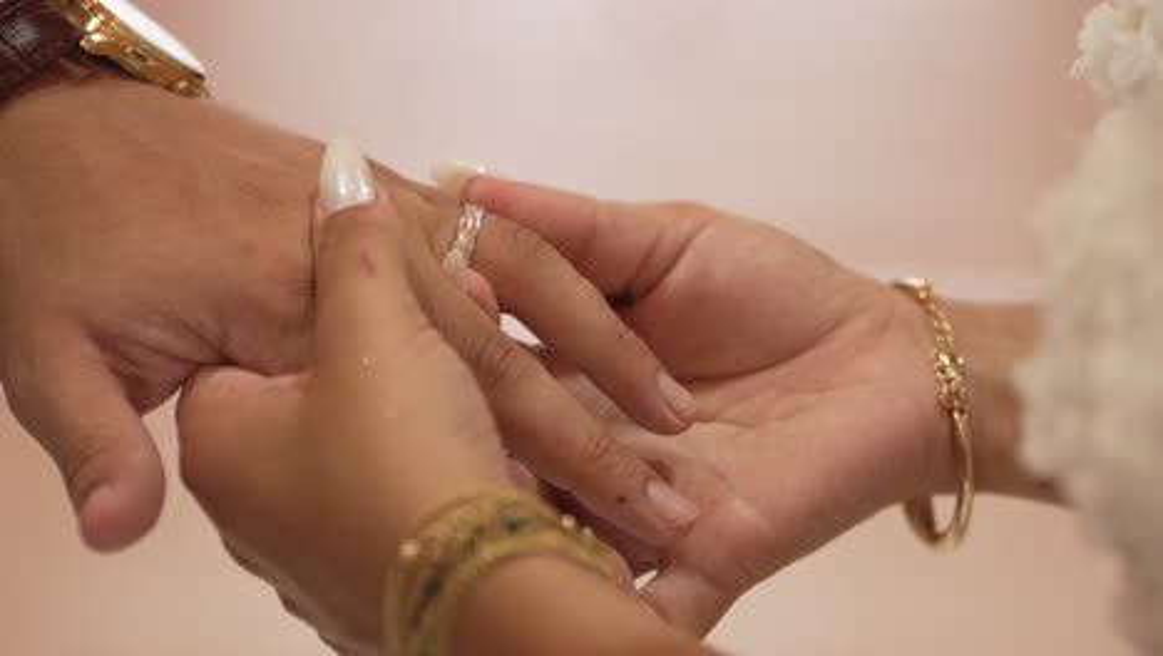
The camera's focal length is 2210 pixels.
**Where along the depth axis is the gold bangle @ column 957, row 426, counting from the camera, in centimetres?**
49.6

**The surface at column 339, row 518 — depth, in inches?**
14.5

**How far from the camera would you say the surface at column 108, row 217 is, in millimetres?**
466

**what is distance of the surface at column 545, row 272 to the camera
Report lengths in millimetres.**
482

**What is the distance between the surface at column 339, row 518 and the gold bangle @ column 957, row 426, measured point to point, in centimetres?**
18.0

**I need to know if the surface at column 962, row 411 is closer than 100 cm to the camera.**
Yes.

